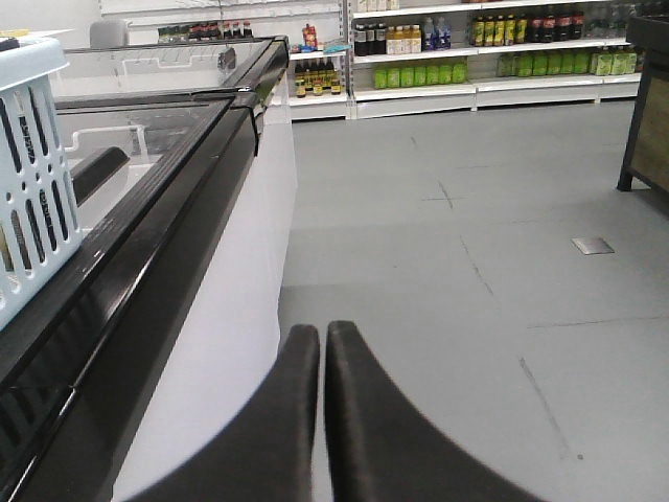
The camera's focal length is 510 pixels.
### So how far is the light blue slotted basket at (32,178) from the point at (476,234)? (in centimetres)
Approx. 198.7 centimetres

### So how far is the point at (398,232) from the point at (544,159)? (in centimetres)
Approx. 118.2 centimetres

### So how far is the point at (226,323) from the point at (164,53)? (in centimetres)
Approx. 100.4 centimetres

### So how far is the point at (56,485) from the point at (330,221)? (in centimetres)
Approx. 213.7 centimetres

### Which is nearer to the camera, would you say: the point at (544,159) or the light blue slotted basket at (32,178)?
The light blue slotted basket at (32,178)

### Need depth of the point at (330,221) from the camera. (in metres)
Approx. 2.363 metres

